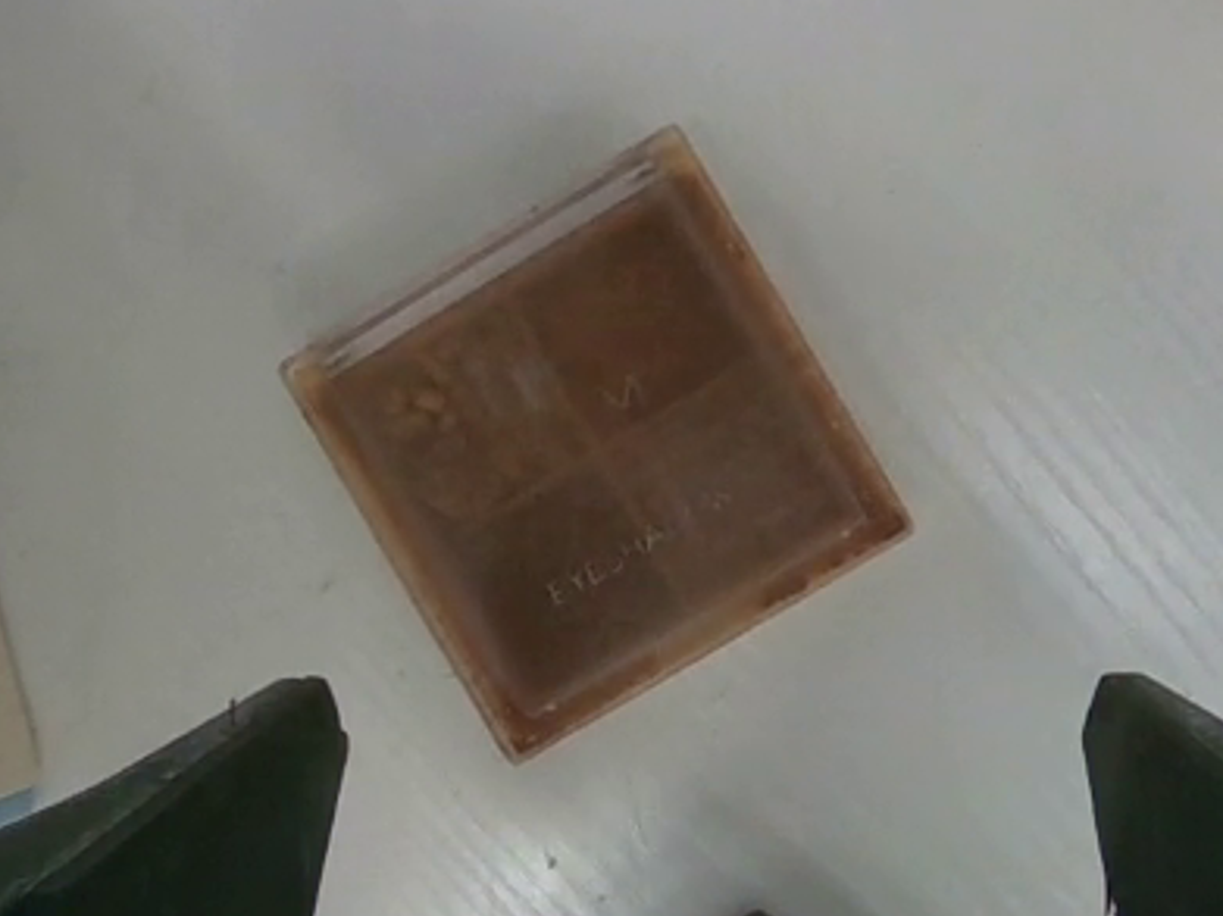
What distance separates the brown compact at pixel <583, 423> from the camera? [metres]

0.194

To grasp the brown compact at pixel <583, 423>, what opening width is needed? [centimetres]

6.6

